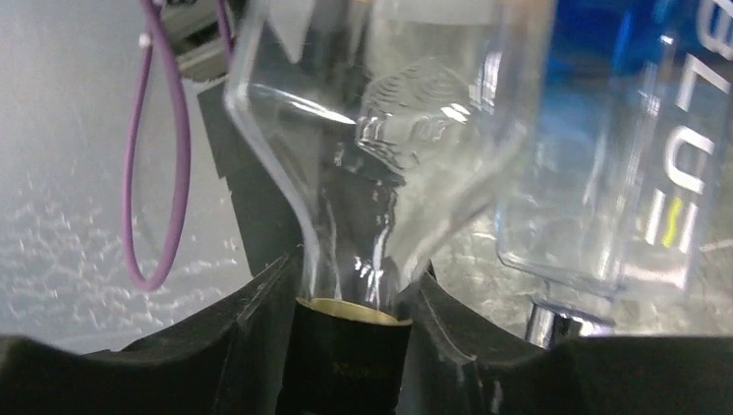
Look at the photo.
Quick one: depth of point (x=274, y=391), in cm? 11.1 centimetres
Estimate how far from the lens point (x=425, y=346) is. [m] 0.084 metres
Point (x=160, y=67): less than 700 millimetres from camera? yes
